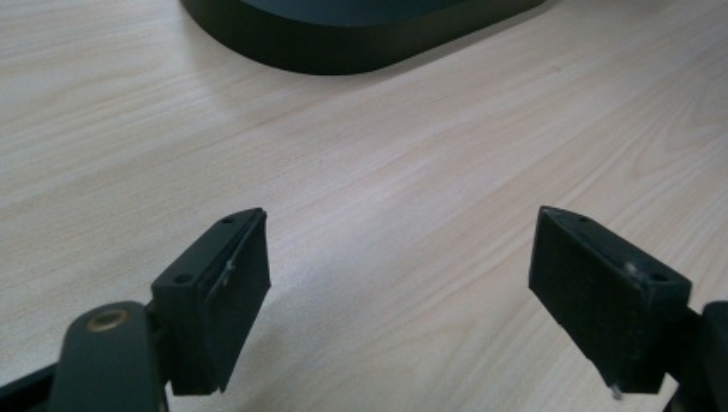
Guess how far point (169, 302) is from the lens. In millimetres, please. 64
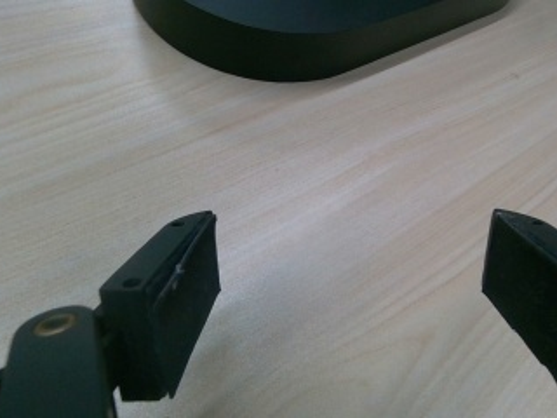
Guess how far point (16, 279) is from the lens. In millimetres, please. 133
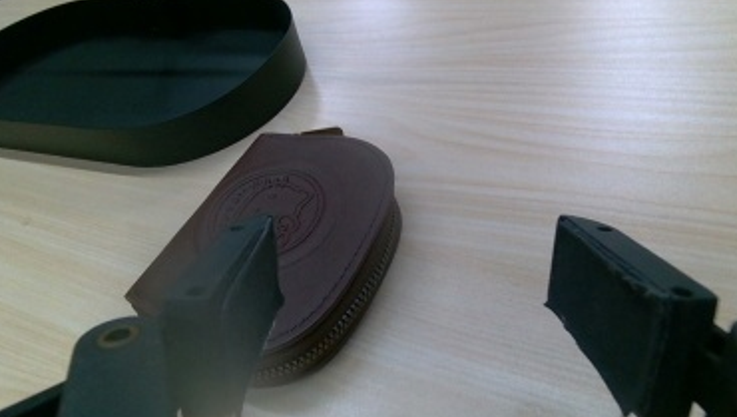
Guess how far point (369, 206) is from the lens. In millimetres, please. 169
